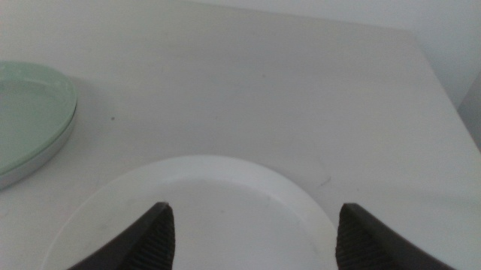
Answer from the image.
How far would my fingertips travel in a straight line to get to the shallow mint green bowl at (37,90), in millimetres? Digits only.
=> 335
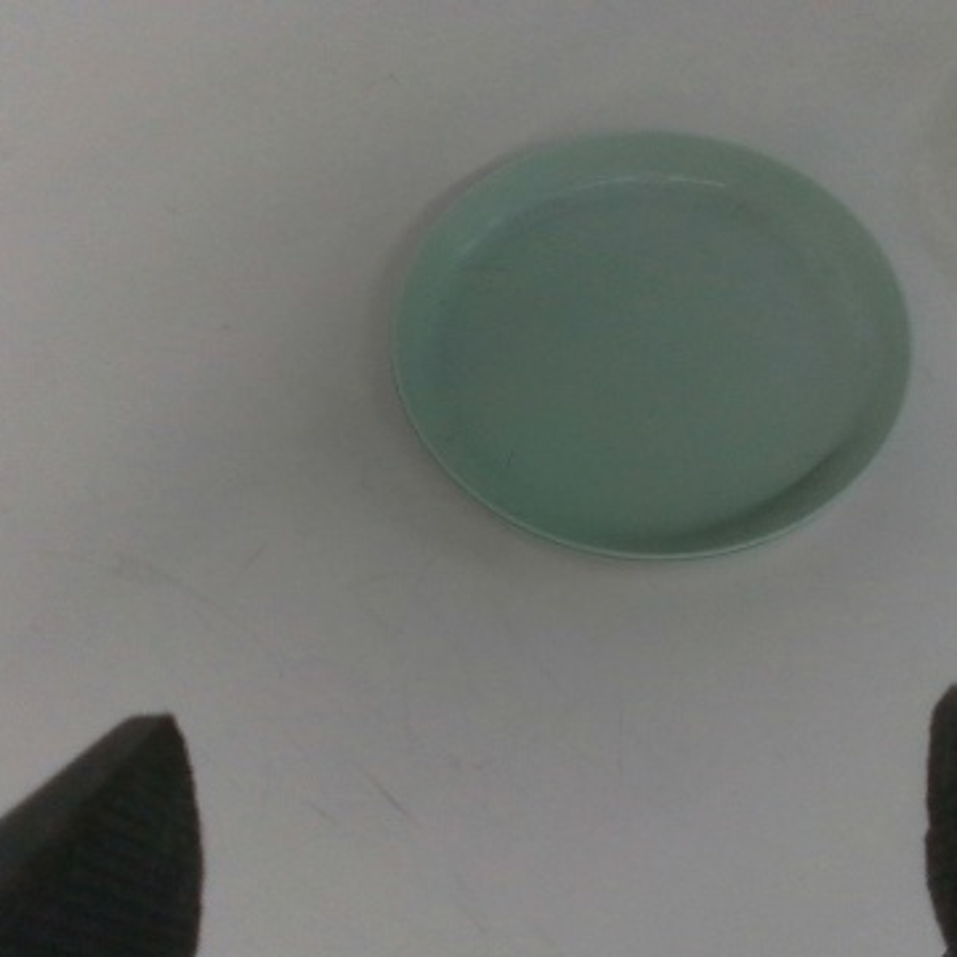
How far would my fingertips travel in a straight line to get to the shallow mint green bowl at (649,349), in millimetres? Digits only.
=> 352
